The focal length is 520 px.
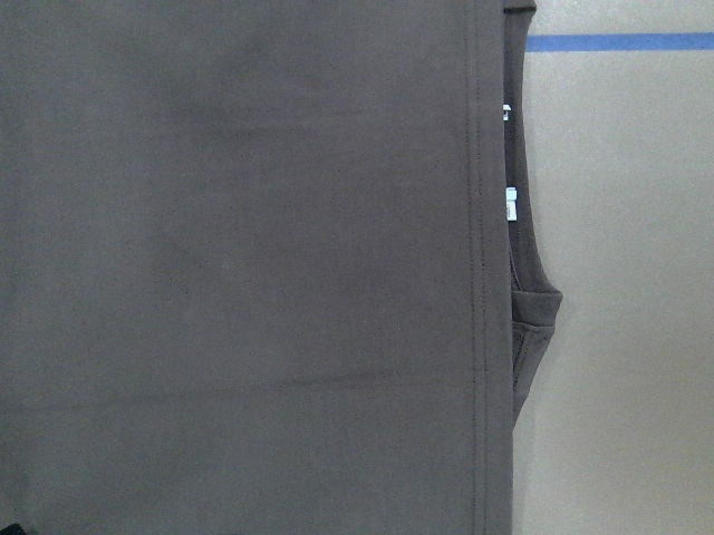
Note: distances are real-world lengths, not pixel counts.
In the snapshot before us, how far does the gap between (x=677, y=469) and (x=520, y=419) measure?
0.086 meters

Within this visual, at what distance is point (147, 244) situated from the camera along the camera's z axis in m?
0.320

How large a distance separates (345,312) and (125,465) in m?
0.162

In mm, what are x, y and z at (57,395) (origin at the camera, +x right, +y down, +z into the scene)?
(-186, 80, 319)

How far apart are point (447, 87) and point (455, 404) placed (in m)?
0.184

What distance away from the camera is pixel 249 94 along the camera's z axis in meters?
0.320

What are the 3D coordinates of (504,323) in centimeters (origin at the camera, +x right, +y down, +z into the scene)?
(8.2, 3.3, 29.0)

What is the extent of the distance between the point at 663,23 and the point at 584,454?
0.248 metres

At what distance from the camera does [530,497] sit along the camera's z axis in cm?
28.4

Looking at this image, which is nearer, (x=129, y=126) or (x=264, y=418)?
(x=264, y=418)

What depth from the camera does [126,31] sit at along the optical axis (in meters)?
0.333

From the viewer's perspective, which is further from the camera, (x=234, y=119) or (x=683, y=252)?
(x=234, y=119)

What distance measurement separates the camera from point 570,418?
285mm

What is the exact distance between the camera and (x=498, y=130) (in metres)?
0.300

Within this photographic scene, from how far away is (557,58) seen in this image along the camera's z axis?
30.1 cm

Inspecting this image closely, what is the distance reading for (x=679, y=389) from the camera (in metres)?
0.279

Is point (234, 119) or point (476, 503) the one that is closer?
point (476, 503)

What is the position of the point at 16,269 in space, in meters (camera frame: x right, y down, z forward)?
(-0.219, 0.002, 0.329)

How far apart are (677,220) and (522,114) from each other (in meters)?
0.104

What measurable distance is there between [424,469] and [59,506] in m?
0.223

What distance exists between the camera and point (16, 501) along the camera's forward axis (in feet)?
1.039
